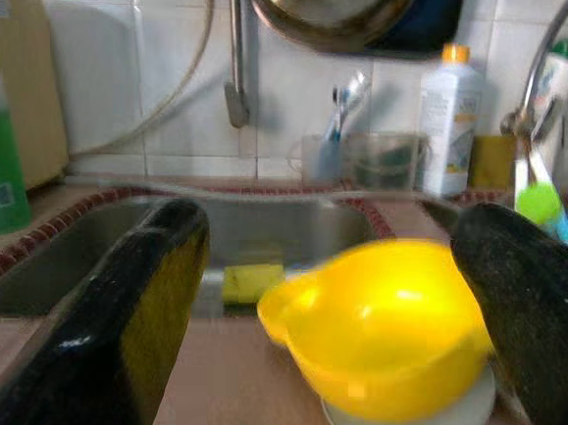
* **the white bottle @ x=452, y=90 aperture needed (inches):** 3.3
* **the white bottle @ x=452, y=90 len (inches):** 8.9
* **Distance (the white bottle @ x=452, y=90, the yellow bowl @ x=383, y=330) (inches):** 17.3
